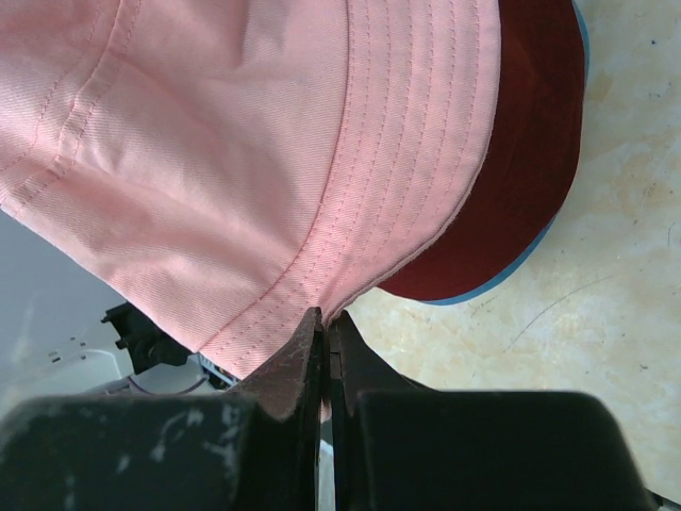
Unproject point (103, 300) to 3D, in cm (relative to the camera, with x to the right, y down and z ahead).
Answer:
(-45.4, 8.0, 79.4)

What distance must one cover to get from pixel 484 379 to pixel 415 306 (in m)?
0.091

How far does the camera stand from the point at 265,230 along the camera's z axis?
0.564 feet

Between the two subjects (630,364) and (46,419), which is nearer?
(46,419)

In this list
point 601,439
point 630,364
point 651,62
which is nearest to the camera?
point 601,439

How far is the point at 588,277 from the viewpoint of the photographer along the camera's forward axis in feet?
1.019

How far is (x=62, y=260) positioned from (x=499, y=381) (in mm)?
730

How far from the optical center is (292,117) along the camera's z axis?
18.0cm

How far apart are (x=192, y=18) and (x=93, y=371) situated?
0.418 metres

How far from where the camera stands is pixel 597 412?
0.035 meters

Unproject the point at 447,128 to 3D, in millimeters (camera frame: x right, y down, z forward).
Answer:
(40, -48, 154)

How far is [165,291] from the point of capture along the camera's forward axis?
0.162 meters

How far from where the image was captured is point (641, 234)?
287 millimetres

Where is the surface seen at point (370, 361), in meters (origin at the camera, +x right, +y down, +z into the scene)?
(0.007, 0.023, 0.096)

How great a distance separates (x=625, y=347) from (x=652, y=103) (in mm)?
170

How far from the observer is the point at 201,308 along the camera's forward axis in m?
0.161

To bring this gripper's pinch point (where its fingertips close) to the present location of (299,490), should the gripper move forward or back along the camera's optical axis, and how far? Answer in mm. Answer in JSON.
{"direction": "back", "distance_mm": 89}

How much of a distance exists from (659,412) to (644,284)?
9.1 centimetres

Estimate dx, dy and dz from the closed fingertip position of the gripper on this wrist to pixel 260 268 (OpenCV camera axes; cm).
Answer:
(-2.8, -1.6, 1.8)

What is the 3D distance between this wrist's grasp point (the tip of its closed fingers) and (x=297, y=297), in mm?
19

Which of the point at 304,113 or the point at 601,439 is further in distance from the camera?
the point at 304,113

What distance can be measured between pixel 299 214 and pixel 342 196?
0.020 metres

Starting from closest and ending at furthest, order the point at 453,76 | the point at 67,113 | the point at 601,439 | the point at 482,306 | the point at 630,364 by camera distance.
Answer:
the point at 601,439, the point at 453,76, the point at 67,113, the point at 630,364, the point at 482,306

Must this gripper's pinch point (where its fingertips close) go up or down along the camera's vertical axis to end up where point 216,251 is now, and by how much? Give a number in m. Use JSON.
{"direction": "up", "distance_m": 0.023}

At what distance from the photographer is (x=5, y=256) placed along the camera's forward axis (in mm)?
659

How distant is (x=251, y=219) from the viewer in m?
0.173

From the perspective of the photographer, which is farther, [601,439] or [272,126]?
[272,126]
